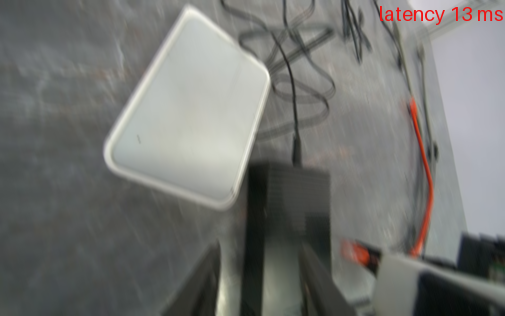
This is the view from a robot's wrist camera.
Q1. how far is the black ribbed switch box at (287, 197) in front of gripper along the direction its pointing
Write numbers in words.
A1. Four centimetres

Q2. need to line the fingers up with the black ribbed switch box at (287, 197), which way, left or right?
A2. Right

